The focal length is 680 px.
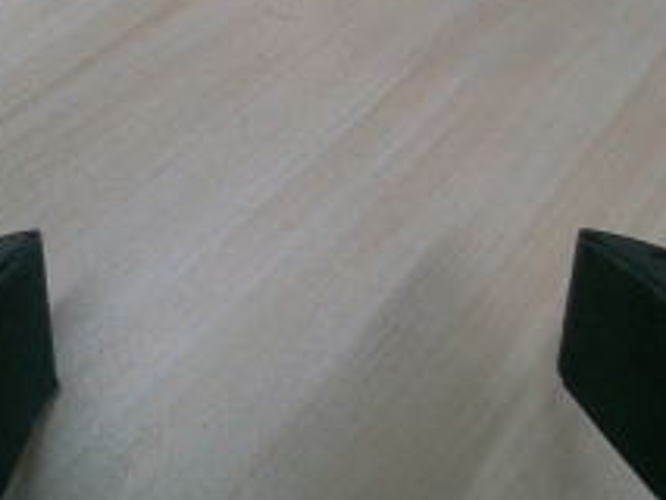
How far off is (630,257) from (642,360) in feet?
0.04

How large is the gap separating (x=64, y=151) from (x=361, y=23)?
7.3 cm

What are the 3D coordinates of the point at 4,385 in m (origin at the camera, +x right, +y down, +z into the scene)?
(-0.037, 0.015, 0.073)

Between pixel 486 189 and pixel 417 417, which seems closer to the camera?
pixel 417 417

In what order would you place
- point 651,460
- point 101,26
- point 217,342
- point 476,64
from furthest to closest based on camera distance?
point 476,64, point 101,26, point 217,342, point 651,460

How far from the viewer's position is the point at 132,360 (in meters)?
0.10

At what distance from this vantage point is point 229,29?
0.14 metres

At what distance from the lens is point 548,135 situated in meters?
0.15

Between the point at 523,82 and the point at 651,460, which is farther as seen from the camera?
the point at 523,82

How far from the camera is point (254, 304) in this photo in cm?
11.5

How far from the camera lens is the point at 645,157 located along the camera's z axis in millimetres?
154

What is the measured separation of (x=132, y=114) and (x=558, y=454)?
9.6 cm

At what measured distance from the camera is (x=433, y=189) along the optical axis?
0.14 meters

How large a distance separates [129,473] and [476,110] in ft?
0.33

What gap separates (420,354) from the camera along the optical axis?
0.12 meters

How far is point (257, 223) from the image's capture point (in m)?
0.12

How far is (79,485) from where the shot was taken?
0.309 feet

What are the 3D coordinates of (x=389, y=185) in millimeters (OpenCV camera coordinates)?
(10, -12, 134)

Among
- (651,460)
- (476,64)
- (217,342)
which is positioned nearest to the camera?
(651,460)

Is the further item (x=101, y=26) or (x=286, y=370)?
(x=101, y=26)

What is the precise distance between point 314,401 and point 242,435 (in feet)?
0.04

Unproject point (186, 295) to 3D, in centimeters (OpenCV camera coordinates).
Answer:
(-2.5, 0.8, 11.2)
